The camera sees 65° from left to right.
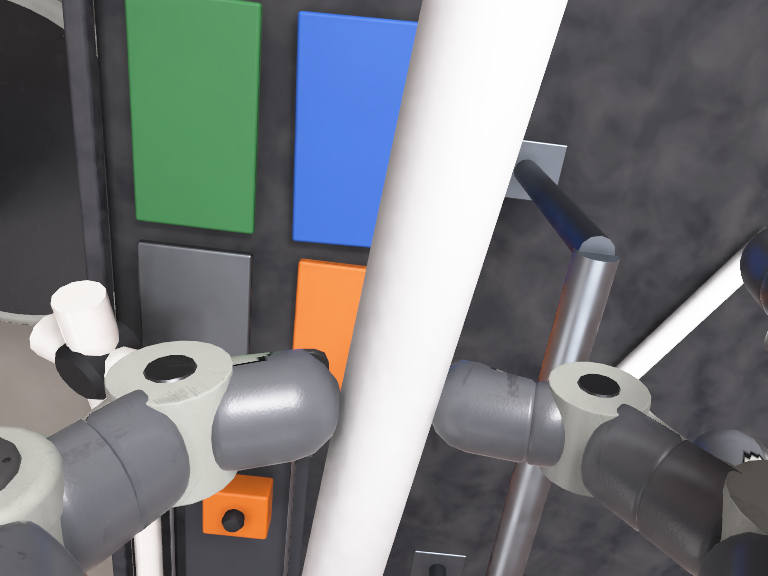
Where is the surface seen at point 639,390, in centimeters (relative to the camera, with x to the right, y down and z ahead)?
(5.4, 2.2, 12.7)

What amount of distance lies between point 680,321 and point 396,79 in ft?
1.050

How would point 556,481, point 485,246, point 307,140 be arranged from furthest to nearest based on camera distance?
point 307,140 → point 556,481 → point 485,246

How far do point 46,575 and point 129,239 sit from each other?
48.4 cm

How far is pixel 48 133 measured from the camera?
0.971 metres

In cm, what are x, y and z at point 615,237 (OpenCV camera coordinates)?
(19.9, -4.3, 51.5)

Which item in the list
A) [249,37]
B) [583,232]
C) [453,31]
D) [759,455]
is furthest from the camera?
[249,37]

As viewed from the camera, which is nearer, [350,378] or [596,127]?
[350,378]

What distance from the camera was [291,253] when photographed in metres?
0.526

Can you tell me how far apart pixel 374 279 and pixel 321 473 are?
55.3 cm

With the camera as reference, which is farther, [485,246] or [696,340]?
[696,340]

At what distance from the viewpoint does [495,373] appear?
132 millimetres

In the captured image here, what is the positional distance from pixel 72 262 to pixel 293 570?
27.44 inches

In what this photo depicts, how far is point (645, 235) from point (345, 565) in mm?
448

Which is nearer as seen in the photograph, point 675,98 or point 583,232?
point 583,232

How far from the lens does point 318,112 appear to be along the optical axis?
0.466 meters

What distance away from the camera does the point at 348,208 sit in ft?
1.634

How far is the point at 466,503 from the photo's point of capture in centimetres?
64.1

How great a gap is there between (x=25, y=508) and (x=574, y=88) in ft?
1.532

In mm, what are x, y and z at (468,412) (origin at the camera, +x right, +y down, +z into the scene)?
(18, 27, 129)

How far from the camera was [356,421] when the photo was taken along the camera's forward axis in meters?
0.128

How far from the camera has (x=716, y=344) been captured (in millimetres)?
556

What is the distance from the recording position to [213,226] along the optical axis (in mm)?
506
